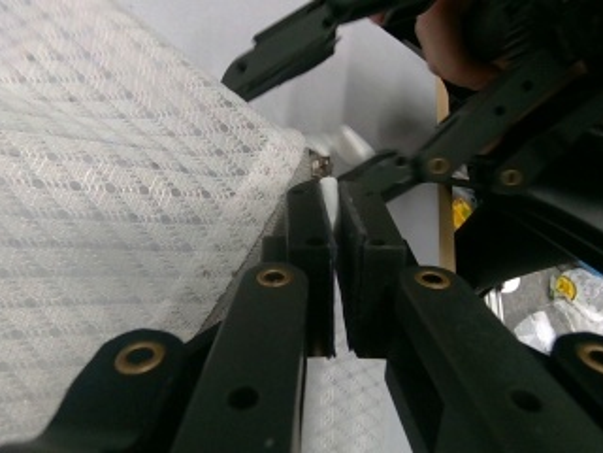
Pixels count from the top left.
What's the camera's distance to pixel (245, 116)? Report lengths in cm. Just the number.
14.8
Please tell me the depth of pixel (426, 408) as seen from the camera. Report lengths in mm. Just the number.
68
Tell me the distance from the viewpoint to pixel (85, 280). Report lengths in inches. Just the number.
5.0
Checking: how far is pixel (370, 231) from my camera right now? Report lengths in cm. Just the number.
8.5
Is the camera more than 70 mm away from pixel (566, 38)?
yes
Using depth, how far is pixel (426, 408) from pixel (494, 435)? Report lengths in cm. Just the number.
2.4
